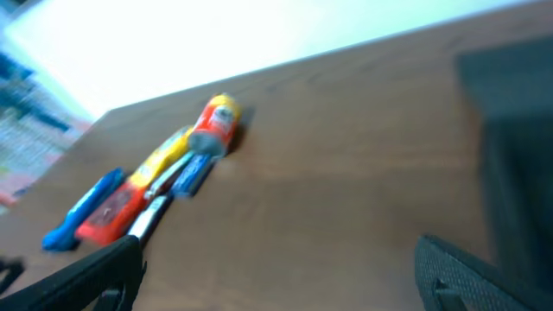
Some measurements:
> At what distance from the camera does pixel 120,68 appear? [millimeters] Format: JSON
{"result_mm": 878}
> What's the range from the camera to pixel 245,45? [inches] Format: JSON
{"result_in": 27.1}
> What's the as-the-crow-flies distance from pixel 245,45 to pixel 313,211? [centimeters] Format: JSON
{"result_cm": 49.9}
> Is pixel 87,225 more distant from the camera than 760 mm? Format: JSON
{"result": false}
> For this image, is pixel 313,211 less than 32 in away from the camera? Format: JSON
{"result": true}
